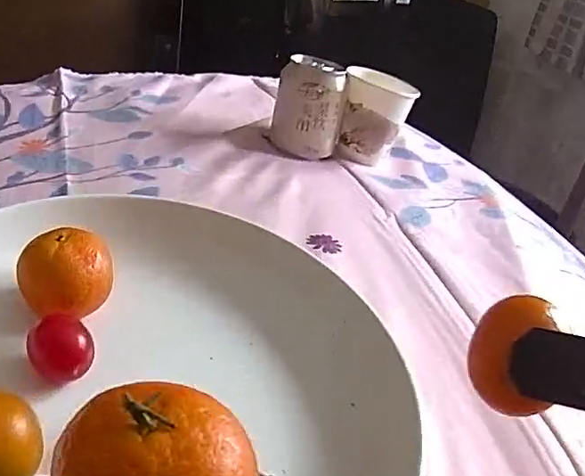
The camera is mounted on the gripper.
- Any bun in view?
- no
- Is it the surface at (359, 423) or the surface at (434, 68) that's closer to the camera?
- Looks like the surface at (359, 423).
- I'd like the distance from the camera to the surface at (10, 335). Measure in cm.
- Around 23.2 centimeters.
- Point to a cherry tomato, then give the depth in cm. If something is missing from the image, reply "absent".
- (59, 348), 20.7 centimeters
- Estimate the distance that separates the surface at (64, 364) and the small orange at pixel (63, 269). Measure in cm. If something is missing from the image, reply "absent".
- Just about 4.6 centimeters.
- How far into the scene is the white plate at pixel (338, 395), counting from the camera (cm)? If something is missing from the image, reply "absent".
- Maybe 24.8 centimeters.
